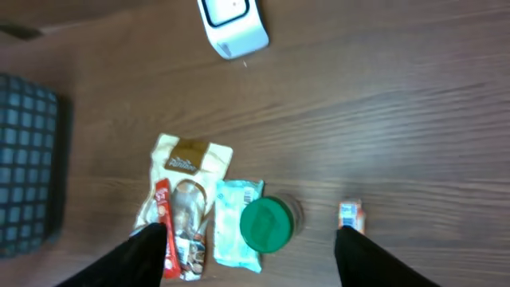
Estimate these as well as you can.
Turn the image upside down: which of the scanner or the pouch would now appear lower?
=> the scanner
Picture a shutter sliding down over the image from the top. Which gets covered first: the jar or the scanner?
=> the scanner
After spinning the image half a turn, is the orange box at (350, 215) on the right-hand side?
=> no
